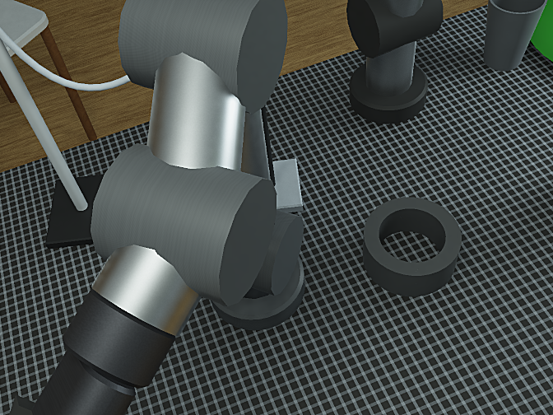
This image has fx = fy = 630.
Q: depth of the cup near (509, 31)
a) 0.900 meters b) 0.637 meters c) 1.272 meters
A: a)
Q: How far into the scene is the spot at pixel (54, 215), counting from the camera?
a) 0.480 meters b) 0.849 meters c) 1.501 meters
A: b)
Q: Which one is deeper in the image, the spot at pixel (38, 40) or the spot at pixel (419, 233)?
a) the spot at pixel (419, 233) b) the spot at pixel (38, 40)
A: b)
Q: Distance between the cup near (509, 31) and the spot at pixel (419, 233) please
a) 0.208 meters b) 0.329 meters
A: b)
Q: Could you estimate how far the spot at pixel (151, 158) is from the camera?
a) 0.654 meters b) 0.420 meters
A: b)
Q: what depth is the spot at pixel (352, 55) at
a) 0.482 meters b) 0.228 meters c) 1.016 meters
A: c)
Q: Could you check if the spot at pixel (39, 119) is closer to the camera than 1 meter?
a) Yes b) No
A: a)
